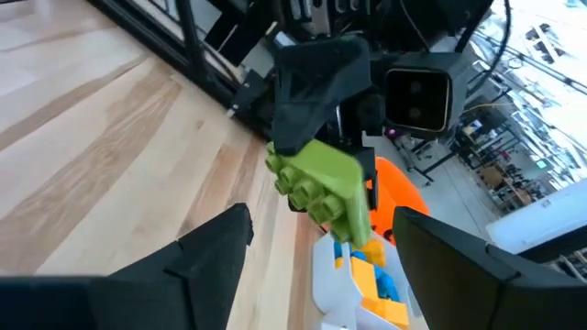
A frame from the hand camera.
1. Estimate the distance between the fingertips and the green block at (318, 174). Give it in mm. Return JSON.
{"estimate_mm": 25}
